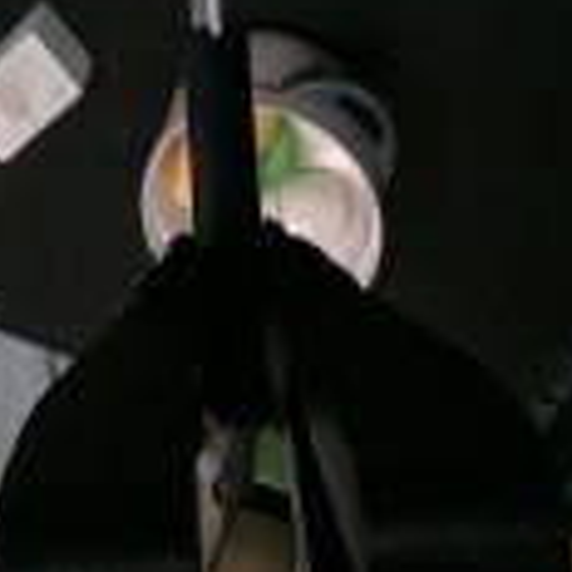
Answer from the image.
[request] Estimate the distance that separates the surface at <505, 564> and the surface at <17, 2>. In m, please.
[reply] 0.364
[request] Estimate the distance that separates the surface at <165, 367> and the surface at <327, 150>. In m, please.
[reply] 0.309
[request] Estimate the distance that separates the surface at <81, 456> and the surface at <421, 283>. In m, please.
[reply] 0.384
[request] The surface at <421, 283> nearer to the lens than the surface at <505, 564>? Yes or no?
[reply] No.
